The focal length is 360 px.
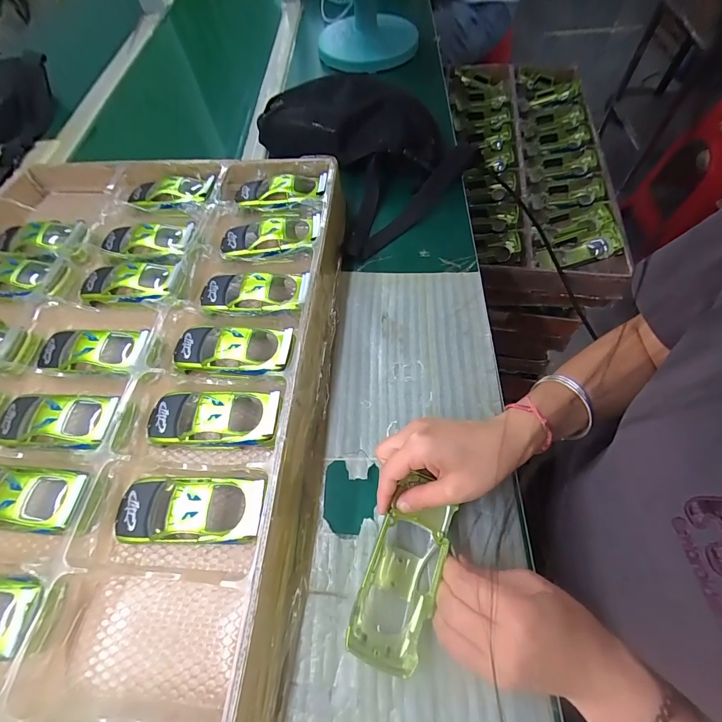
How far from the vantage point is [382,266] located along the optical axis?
0.446m

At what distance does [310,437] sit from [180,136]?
139.2 centimetres

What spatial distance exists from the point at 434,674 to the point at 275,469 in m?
0.190

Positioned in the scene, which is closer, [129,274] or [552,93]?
[129,274]

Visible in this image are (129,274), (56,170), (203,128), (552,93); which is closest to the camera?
(129,274)

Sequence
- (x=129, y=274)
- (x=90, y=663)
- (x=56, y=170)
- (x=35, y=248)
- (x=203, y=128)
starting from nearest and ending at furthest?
(x=90, y=663)
(x=129, y=274)
(x=35, y=248)
(x=56, y=170)
(x=203, y=128)

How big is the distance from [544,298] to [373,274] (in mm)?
330

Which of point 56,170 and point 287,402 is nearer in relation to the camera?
point 287,402

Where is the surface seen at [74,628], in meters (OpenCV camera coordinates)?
(-0.221, 0.207, 0.283)

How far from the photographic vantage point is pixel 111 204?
0.476 meters

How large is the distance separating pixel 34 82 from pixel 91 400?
69.0 cm

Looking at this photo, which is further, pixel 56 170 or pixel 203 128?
pixel 203 128

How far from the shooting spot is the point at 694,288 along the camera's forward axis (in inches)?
10.19

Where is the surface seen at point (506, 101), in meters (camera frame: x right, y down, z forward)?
(0.322, -0.571, 0.768)

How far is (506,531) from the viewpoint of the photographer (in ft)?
0.983

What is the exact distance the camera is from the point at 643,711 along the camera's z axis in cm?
21.2

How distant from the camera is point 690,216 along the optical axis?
1.114 m

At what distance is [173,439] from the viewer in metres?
0.327

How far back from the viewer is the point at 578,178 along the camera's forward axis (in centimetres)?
64.4

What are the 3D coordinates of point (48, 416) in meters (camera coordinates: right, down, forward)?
(-0.282, 0.050, 0.330)

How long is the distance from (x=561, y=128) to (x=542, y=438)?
734 mm

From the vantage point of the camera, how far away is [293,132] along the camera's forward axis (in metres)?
0.525

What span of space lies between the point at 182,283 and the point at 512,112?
782mm
